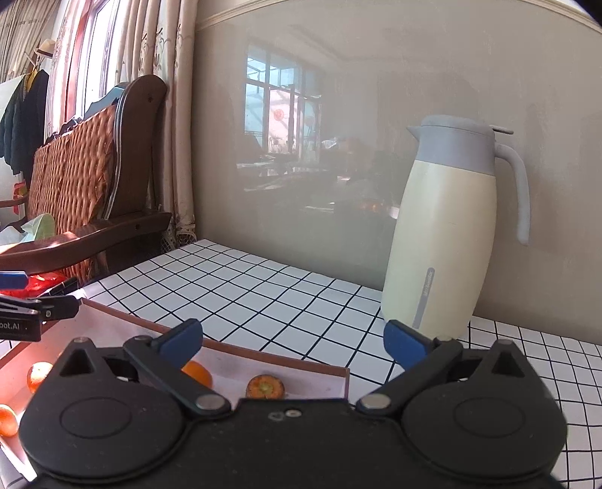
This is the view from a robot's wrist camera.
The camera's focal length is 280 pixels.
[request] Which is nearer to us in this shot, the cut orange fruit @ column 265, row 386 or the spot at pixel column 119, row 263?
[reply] The cut orange fruit @ column 265, row 386.
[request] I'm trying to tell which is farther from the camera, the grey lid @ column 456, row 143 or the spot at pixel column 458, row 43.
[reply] The spot at pixel column 458, row 43.
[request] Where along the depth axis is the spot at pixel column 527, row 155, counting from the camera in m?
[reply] About 0.286 meters.
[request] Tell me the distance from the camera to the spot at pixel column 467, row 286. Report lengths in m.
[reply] About 0.281 meters.
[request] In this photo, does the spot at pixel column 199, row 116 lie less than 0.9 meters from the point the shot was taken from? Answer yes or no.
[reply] Yes.
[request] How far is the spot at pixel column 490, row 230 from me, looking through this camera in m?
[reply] About 0.265 meters.
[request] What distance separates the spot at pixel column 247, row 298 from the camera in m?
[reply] About 0.411 meters.
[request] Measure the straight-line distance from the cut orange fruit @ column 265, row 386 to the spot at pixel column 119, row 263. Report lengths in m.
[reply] About 0.485 meters.
